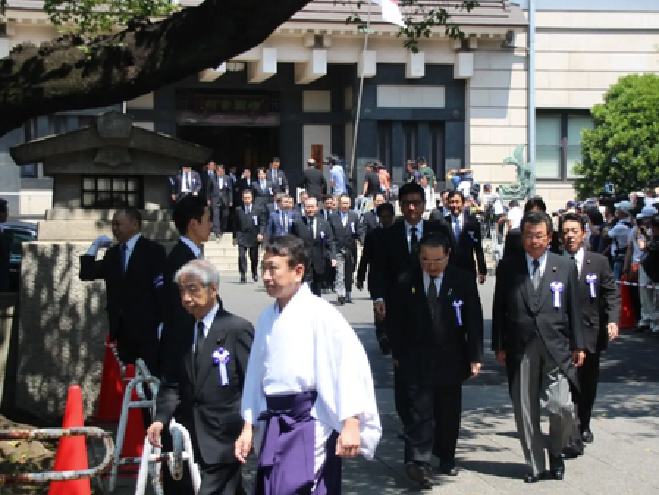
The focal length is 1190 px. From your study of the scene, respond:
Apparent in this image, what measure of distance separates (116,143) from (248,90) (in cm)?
2339

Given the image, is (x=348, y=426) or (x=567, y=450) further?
(x=567, y=450)

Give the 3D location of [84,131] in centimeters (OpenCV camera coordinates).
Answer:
(-216, -102, 1058)

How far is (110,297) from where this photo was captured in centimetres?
872

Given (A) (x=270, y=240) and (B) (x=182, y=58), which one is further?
(B) (x=182, y=58)

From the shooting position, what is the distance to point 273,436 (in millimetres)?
5331

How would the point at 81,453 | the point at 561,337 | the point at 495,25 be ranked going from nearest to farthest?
the point at 81,453, the point at 561,337, the point at 495,25

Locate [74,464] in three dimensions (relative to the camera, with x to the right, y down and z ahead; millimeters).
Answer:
(-1415, 1205, 6626)

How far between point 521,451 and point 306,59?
23.8 metres

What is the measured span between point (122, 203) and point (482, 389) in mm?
4128

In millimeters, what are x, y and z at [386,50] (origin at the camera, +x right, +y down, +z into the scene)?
(1568, -5381, 32509)

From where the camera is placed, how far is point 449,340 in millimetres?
8402

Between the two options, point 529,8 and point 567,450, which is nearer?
point 567,450

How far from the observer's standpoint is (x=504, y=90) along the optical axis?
109ft

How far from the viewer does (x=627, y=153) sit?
28.0 m

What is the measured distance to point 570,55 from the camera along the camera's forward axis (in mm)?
33244

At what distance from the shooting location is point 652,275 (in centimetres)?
1657

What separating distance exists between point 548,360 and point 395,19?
58.7 ft

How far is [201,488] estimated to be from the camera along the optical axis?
235 inches

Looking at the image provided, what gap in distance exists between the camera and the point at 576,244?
954cm

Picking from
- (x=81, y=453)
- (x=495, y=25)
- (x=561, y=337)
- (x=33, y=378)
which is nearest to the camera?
(x=81, y=453)

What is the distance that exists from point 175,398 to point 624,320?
12.5 metres

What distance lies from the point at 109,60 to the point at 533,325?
369cm
